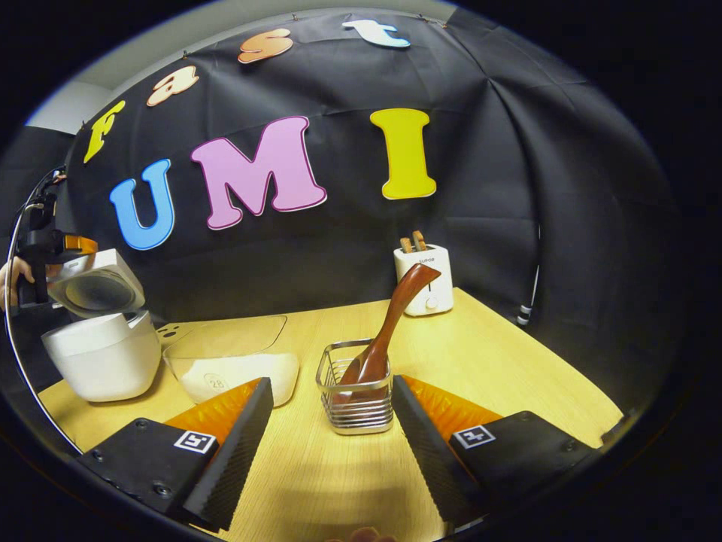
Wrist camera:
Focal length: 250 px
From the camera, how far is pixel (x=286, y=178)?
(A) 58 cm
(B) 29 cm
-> A
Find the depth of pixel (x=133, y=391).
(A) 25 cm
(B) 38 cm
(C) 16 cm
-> A
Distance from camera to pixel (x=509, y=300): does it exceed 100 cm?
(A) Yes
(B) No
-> B
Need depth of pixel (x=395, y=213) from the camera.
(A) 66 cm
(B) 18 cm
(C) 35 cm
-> A
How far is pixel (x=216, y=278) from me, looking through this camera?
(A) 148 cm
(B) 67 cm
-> B
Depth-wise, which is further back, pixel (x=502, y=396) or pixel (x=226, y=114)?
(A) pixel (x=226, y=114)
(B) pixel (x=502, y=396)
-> A
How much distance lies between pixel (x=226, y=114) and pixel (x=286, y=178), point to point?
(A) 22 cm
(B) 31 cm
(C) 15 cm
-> B
